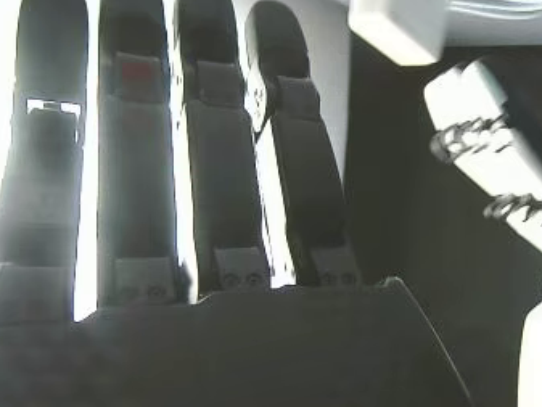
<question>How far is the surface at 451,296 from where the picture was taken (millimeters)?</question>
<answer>879 mm</answer>
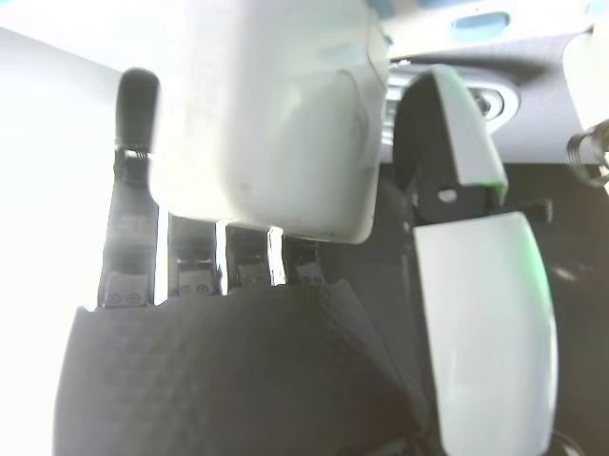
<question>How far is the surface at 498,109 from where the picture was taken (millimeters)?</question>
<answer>216 mm</answer>
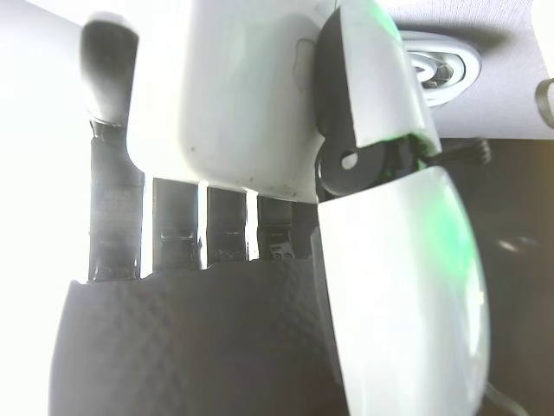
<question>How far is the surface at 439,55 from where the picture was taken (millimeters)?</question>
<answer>192 mm</answer>
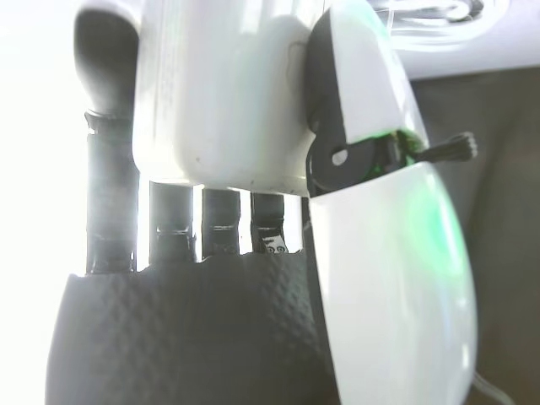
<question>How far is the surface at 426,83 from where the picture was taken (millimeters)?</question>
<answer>650 mm</answer>
